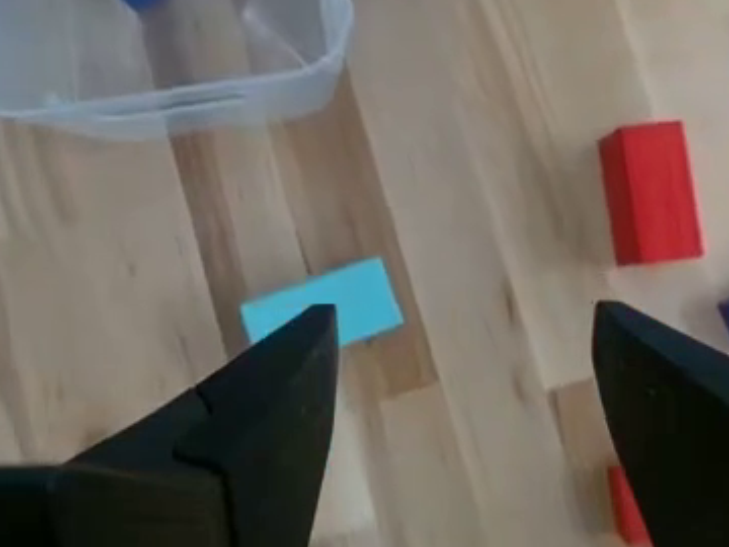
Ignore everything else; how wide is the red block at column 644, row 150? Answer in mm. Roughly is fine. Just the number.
38
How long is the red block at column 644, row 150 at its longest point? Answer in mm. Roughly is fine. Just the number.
58
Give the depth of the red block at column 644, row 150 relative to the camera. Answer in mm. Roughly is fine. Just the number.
283
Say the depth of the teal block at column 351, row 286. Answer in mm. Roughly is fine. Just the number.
270
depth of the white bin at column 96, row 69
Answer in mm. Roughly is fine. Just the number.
301
